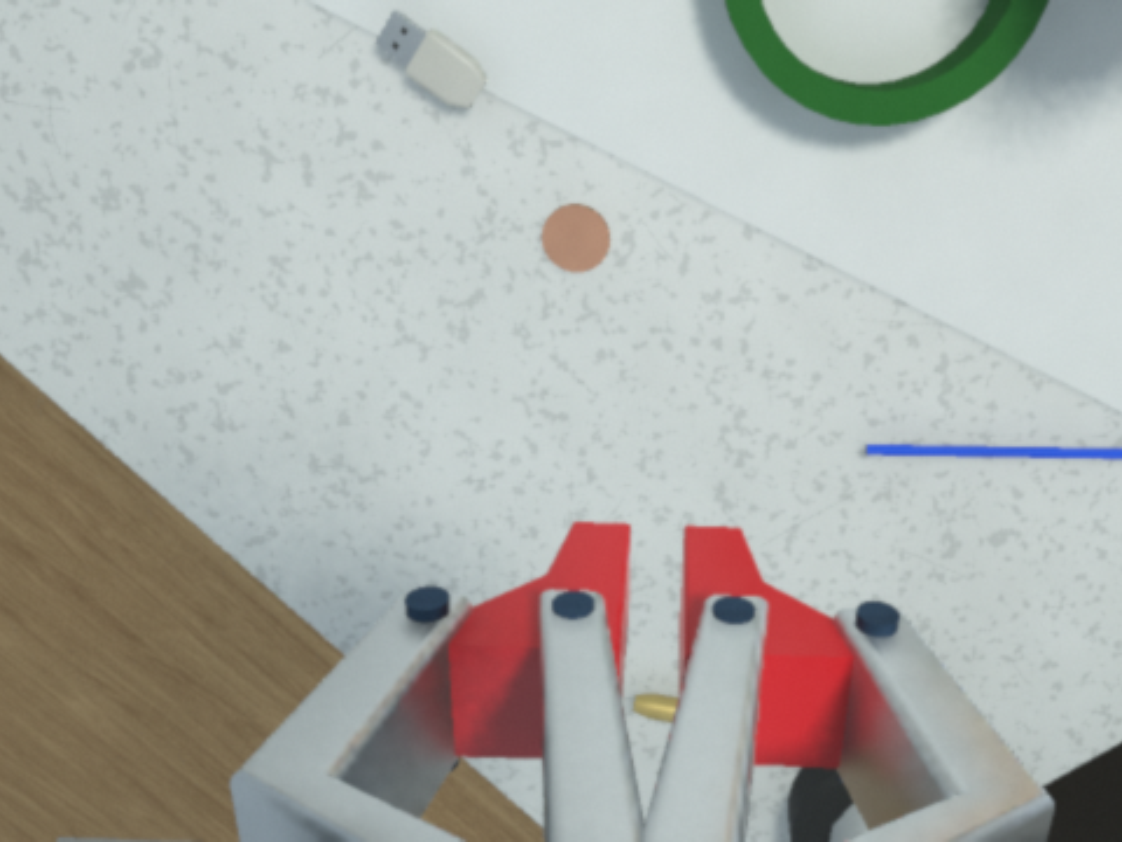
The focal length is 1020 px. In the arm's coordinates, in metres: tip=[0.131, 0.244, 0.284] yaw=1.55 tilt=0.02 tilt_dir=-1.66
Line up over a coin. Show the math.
Coin: at (576, 237)
Where the gripper would land: (683, 204)
Offset right in the picture ≈ -0.036 m
Offset up in the picture ≈ -0.013 m
Picture right, in the arm's axes = (cos(yaw), sin(yaw)) = (cos(1.55), sin(1.55)) = (0.021, 1.000)
Picture up, in the arm's axes = (-sin(yaw), cos(yaw)) = (-1.000, 0.021)
Move = offset right × picture right + offset up × picture up = -0.036 × (0.021, 1.000) + (-0.013) × (-1.000, 0.021) = (0.012, -0.036) m
Goal = tip + move = (0.131, 0.244) + (0.012, -0.036) = (0.143, 0.208) m
Distance to move = √(0.012² + (-0.036)²) = 0.038 m
Lined up already (within 0.02 m)? 0.038 ≥ 0.02, so no
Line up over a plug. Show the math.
Plug: at (433, 61)
Where the gripper would land: (683, 204)
Offset right in the picture ≈ -0.079 m
Offset up in the picture ≈ 0.042 m
Picture right, in the arm's axes = (cos(yaw), sin(yaw)) = (cos(1.55), sin(1.55)) = (0.021, 1.000)
Picture up, in the arm's axes = (-sin(yaw), cos(yaw)) = (-1.000, 0.021)
Move = offset right × picture right + offset up × picture up = -0.079 × (0.021, 1.000) + 0.042 × (-1.000, 0.021) = (-0.044, -0.078) m
Goal = tip + move = (0.131, 0.244) + (-0.044, -0.078) = (0.087, 0.166) m
Distance to move = √((-0.044)² + (-0.078)²) = 0.090 m
Lined up already (within 0.02 m)? 0.090 ≥ 0.02, so no
